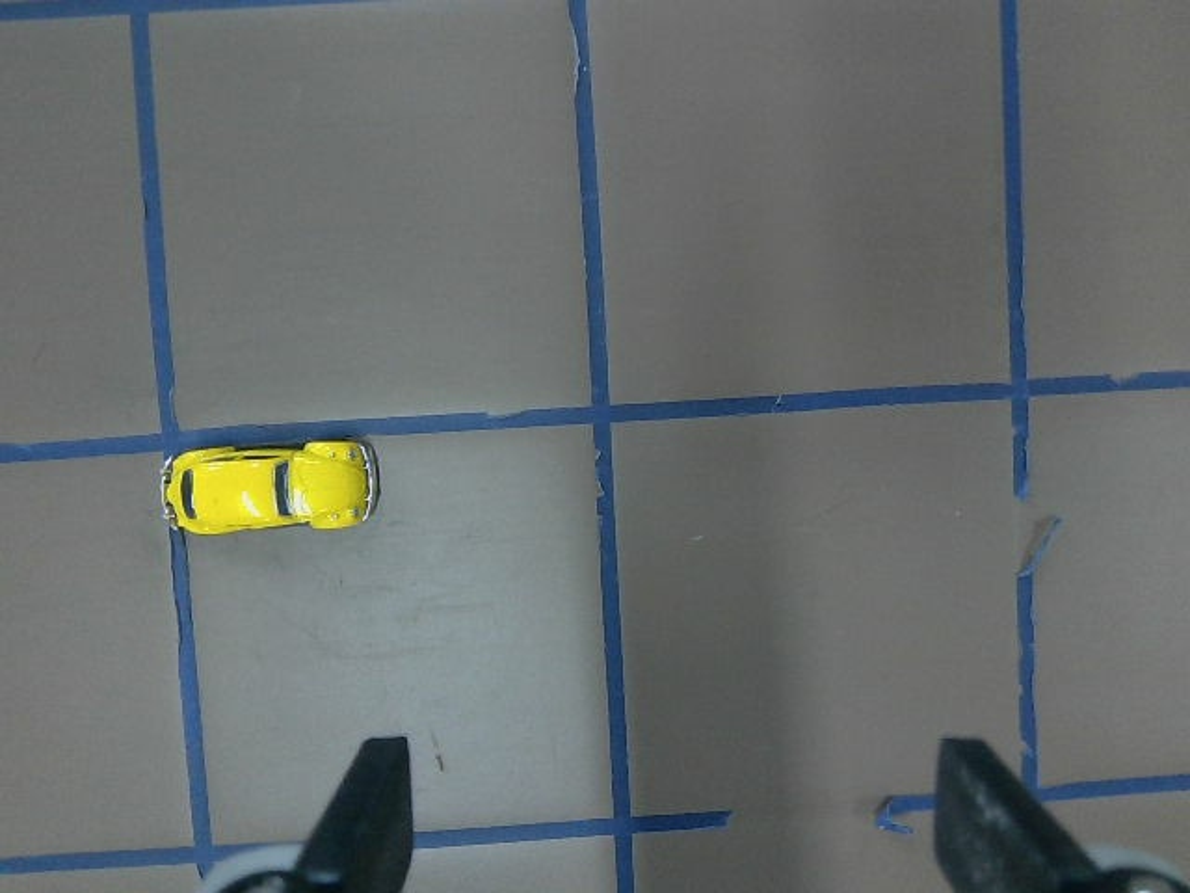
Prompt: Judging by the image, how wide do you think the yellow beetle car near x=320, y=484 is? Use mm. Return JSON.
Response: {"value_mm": 42}

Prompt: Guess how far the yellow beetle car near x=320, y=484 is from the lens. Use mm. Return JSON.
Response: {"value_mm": 459}

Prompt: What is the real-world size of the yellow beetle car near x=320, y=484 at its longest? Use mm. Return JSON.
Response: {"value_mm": 113}

